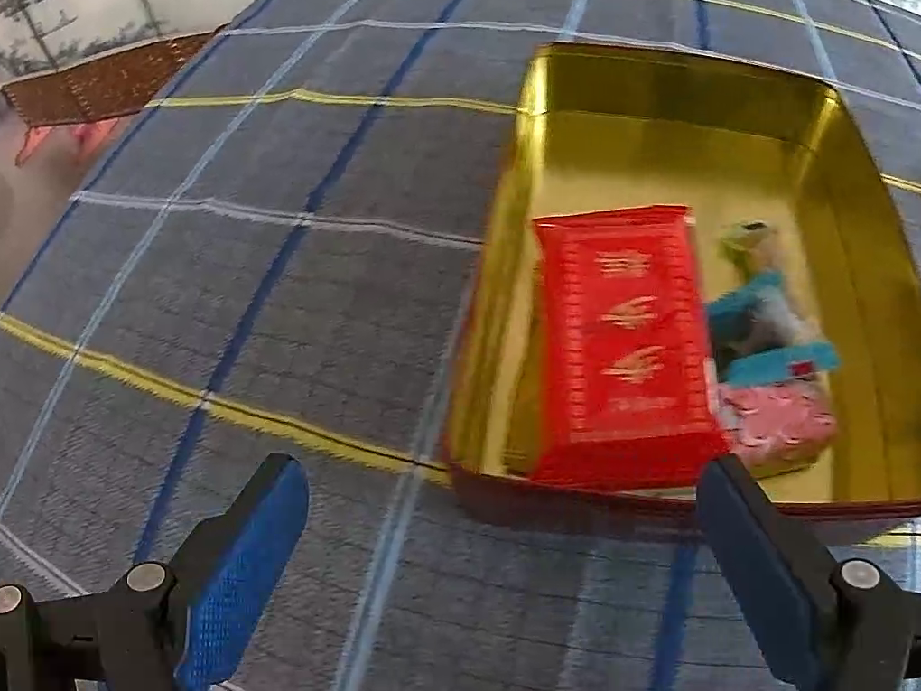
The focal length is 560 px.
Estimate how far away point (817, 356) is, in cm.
18.4
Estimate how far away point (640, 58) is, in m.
0.28
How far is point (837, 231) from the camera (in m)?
0.26
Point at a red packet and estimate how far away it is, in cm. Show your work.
Position in the image: (627, 350)
Edge pixels: (545, 348), (708, 348)
Apparent size = 708 - 545 = 163 px
Actual size ≈ 5.2 cm
Distance = focal length · actual size / apparent size = 560 · 5.2 / 163 = 17.9 cm
